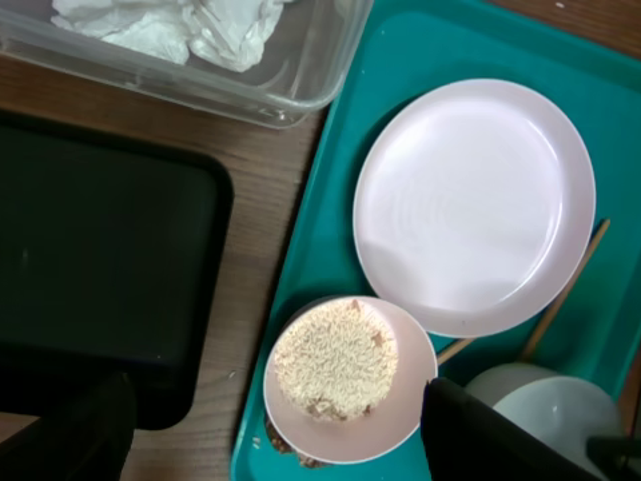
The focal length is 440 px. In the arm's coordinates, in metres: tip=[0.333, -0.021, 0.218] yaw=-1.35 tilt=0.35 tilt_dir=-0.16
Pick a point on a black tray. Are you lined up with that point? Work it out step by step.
Black tray: pixel (40, 226)
Where the gripper would land: (236, 246)
Offset right in the image ≈ -0.133 m
Offset up in the image ≈ 0.015 m
Image right, in the arm's axes = (cos(yaw), sin(yaw)) = (cos(-1.35), sin(-1.35)) = (0.219, -0.976)
Image up, in the arm's axes = (-sin(yaw), cos(yaw)) = (0.976, 0.219)
Move = offset right * image right + offset up * image up = -0.133 * (0.219, -0.976) + 0.015 * (0.976, 0.219) = (-0.014, 0.133) m
New position = tip + move = (0.333, -0.021) + (-0.014, 0.133) = (0.319, 0.112) m
Distance to move = sqrt((-0.014)^2 + 0.133^2) = 0.134 m
Lined up (within 0.02 m)? 0.134 >= 0.02, so no
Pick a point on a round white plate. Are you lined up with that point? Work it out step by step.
Round white plate: pixel (473, 205)
Where the gripper would land: (236, 246)
Offset right in the image ≈ 0.178 m
Offset up in the image ≈ 0.032 m
Image right, in the arm's axes = (cos(yaw), sin(yaw)) = (cos(-1.35), sin(-1.35)) = (0.219, -0.976)
Image up, in the arm's axes = (-sin(yaw), cos(yaw)) = (0.976, 0.219)
Move = offset right * image right + offset up * image up = 0.178 * (0.219, -0.976) + 0.032 * (0.976, 0.219) = (0.070, -0.167) m
New position = tip + move = (0.333, -0.021) + (0.070, -0.167) = (0.403, -0.188) m
Distance to move = sqrt(0.070^2 + (-0.167)^2) = 0.181 m
Lined up (within 0.02 m)? 0.181 >= 0.02, so no
